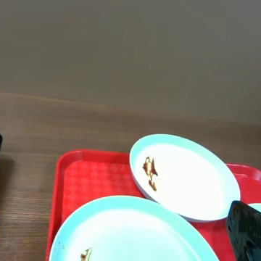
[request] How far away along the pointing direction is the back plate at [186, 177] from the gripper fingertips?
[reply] The back plate at [186, 177]: 258 mm.
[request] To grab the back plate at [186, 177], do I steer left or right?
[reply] Looks like right.
